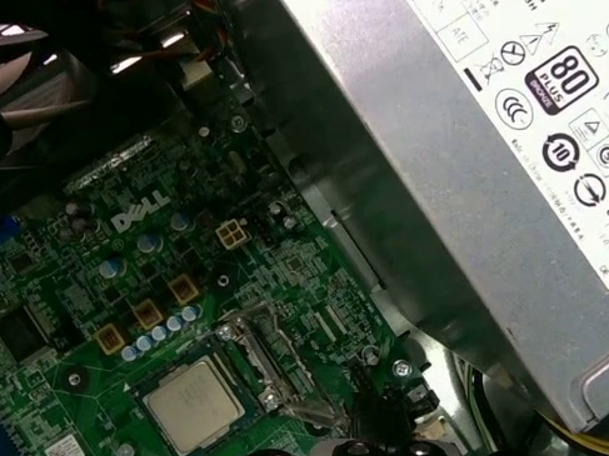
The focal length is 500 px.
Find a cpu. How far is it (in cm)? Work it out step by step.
Position in the image: (194, 404)
Edge pixels: (171, 372), (216, 440)
Size in the image = sqrt((216 - 171)^2 + (440 - 372)^2) = 82 px
Real size: about 3.3 cm
Depth = focal length * real size / size in the image = 500 * 3.3 / 82 = 20.1 cm
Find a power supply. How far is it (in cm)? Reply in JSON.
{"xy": [475, 160], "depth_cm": 8.4}
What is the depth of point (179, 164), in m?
0.21
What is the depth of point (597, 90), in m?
0.09
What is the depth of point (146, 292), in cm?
20.9
